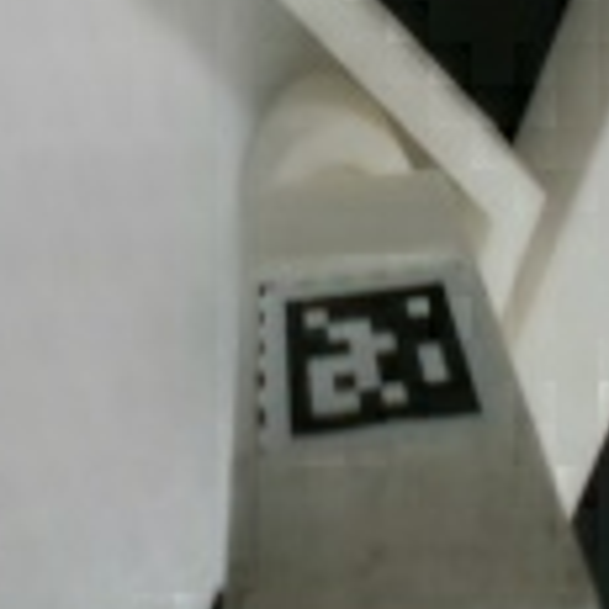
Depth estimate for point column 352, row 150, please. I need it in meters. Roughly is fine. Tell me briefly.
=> Looking through the camera, point column 352, row 150 is about 0.14 meters away.
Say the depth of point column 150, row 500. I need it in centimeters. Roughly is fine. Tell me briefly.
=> The z-distance from the camera to point column 150, row 500 is 17 centimeters.
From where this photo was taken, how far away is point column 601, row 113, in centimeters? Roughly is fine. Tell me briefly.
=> Seen from the camera, point column 601, row 113 lies at a depth of 14 centimeters.
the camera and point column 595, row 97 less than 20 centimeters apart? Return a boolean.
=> true
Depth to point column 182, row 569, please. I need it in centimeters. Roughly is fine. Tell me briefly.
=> Point column 182, row 569 appears at a camera distance of 18 centimeters.
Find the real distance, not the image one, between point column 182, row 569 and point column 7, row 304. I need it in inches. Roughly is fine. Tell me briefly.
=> Point column 182, row 569 and point column 7, row 304 are 2 inches apart.
